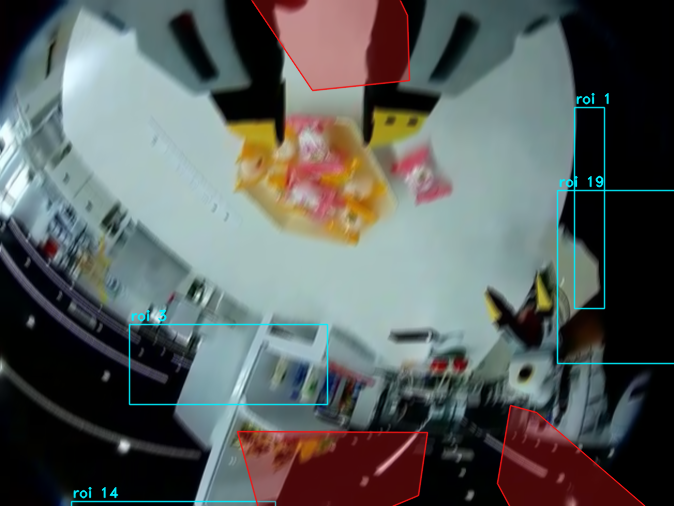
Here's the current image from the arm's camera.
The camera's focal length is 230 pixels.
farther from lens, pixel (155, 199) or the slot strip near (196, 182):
Pixel (155, 199).
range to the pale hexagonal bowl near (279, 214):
348 mm.
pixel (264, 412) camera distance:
853 mm.
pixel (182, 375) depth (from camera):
3935 mm.
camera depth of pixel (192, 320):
2005 mm.
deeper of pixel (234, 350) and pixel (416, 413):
Pixel (416, 413).
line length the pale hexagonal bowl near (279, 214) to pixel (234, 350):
2738 mm.
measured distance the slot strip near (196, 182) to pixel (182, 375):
5865 mm.
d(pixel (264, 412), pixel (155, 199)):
1011 mm.
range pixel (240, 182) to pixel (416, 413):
7326 mm.
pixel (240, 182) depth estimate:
271 mm.
